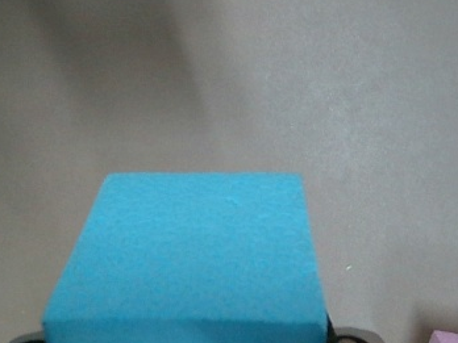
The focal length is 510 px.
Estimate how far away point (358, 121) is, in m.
0.319
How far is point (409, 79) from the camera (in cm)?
31.4
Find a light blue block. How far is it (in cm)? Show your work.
Position in the image: (186, 318)
Edges: (50, 298), (323, 298)
Span in pixels = 323 − 50 = 273 px
True span ≈ 6.0 cm
Distance from the camera = focal length × true span / span in pixels = 510 × 6.0 / 273 = 11.2 cm
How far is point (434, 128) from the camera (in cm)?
32.2
